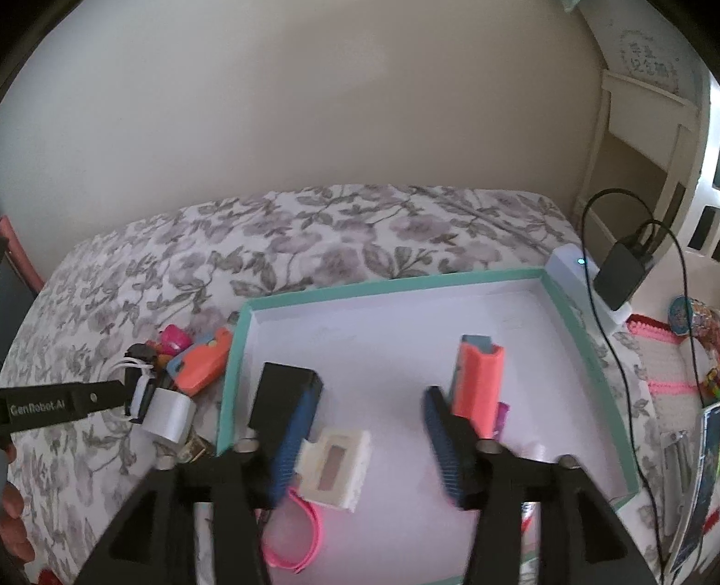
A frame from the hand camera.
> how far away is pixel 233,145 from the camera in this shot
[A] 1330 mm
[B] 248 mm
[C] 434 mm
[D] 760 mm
[C]
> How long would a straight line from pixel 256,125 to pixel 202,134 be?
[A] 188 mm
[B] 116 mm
[B]
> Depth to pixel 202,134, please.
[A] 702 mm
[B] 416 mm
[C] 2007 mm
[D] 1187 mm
[B]
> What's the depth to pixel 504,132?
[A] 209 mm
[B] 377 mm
[B]
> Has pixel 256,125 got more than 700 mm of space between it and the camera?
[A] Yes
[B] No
[B]
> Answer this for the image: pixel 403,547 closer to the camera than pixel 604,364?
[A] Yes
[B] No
[A]
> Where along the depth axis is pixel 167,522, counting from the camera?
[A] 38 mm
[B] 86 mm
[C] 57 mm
[A]
